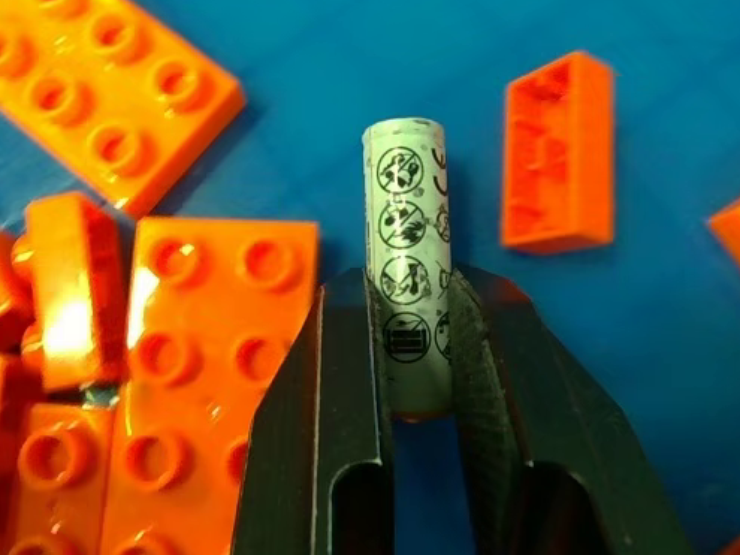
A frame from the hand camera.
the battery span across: 0.5 inches
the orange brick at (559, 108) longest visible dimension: 1.4 inches
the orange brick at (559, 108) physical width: 0.8 inches
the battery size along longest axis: 2.0 inches
